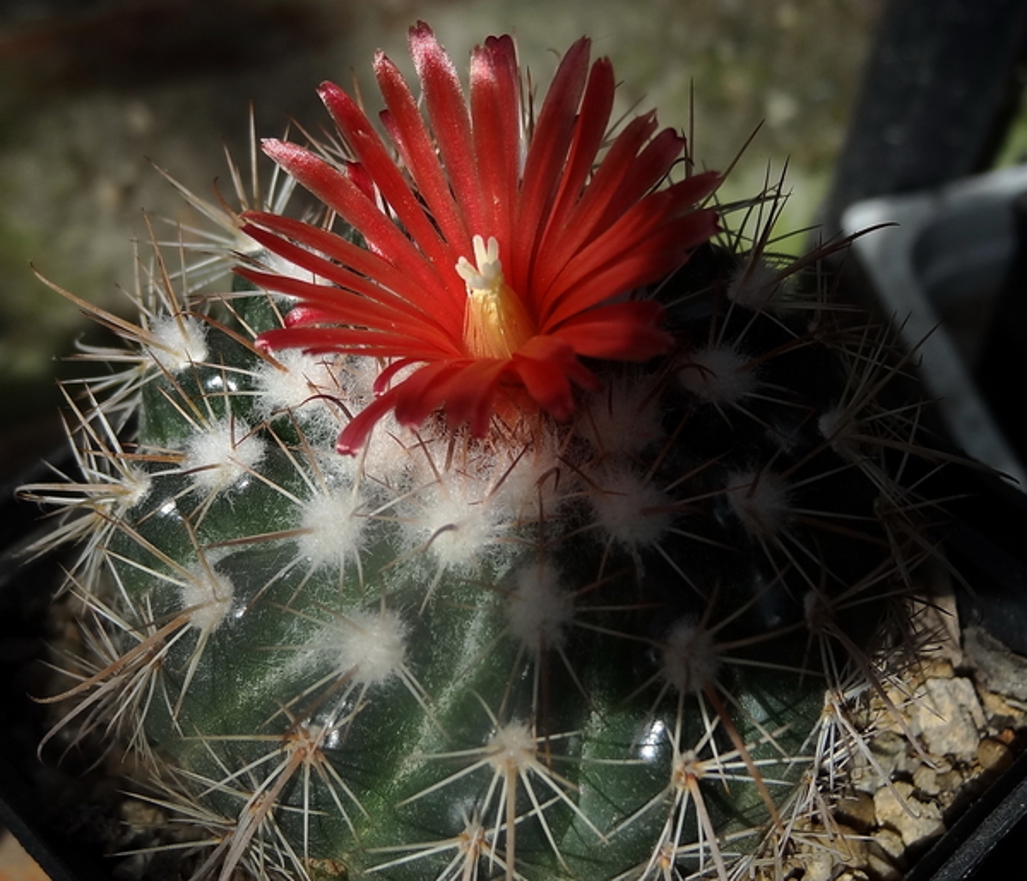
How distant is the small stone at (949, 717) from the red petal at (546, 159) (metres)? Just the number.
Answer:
0.063
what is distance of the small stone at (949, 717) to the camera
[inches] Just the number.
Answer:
5.6
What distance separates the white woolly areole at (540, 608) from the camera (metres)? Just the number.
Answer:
0.111
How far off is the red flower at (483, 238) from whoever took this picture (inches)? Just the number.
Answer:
4.8
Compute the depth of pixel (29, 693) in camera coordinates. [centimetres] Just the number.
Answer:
15.0
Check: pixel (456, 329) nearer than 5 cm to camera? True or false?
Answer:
false
